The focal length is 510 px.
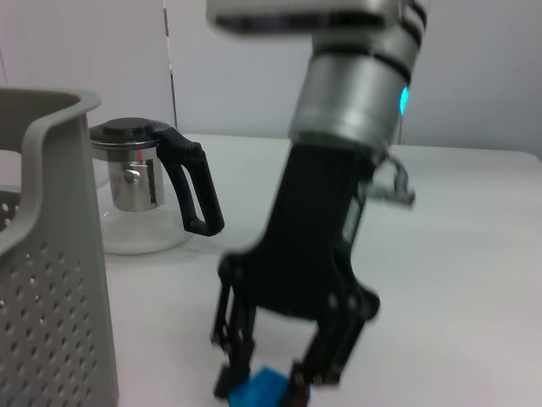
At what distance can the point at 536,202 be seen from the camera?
0.608 m

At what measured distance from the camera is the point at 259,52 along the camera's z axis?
82.3cm

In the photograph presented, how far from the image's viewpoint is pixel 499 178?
26.94 inches

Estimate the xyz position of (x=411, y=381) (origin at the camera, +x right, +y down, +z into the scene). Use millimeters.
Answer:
(96, 115, 345)

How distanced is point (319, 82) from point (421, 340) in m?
0.214

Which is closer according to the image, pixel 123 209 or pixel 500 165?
pixel 123 209

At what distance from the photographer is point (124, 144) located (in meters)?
0.463

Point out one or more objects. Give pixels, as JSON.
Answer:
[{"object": "glass kettle", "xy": [140, 187]}]

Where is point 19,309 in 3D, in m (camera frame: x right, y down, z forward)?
(-0.100, 0.042, 0.213)

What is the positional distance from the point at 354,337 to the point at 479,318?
196 mm

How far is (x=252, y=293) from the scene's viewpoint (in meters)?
0.271

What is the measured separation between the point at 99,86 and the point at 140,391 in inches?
22.93

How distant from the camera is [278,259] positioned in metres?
0.267

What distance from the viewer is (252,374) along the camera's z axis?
35.2 centimetres

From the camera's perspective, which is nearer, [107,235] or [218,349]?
[218,349]

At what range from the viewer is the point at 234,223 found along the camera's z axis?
0.570 meters

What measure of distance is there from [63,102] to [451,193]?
0.497 m

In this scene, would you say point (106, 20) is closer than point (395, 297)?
No
